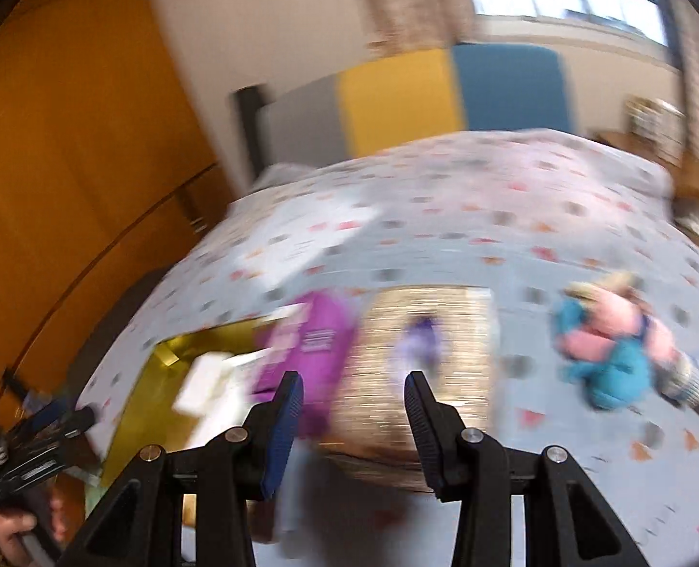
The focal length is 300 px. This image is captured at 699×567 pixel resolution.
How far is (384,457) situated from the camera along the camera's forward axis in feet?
0.532

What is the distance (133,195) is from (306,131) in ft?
2.604

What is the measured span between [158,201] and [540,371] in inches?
57.66

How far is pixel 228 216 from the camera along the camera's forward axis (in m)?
1.034

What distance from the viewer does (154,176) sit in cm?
108.9

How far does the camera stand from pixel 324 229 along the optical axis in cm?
60.9

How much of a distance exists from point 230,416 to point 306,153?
976 millimetres

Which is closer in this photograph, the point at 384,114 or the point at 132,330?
the point at 132,330

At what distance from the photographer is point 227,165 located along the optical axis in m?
1.499

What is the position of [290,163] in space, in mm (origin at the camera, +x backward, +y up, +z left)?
(-1069, 466, 227)

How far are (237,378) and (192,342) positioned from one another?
15.1 centimetres

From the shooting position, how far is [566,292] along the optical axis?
0.321 meters

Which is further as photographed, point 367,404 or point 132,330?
point 132,330

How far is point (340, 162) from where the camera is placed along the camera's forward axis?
988mm

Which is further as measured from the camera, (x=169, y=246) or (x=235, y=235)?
(x=169, y=246)

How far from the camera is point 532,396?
244 millimetres

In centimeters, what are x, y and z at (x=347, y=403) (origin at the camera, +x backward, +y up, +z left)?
(-19.7, -8.5, 0.2)
